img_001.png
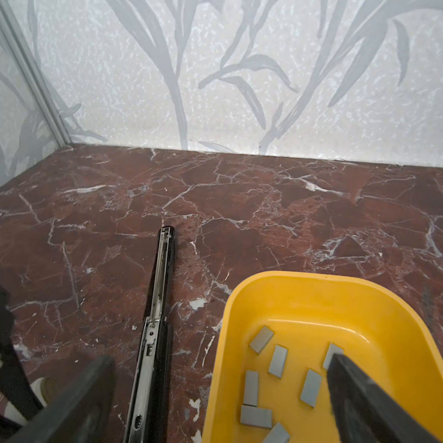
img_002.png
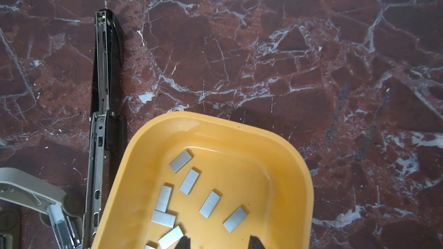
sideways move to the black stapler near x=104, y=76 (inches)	left: 5.4
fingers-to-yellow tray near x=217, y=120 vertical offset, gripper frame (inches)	up: 1.6
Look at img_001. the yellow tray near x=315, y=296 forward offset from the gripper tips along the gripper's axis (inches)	5.3
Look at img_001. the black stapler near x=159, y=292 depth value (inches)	11.6
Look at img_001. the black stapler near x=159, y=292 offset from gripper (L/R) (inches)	left: 2.7
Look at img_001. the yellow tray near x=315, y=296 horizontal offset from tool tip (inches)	right: 4.0
